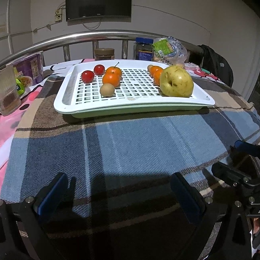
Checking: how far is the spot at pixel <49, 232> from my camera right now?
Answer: It's about 6.9 cm away.
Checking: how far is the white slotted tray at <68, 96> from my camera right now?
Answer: It's about 20.2 cm away.
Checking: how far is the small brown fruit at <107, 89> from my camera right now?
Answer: It's about 20.5 cm away.
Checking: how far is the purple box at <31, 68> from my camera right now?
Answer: It's about 24.2 cm away.
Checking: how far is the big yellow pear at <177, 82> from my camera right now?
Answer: It's about 19.2 cm away.
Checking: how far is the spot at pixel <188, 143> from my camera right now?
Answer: It's about 17.4 cm away.
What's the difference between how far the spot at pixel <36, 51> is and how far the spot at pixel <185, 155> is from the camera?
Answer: Close to 21.1 cm.
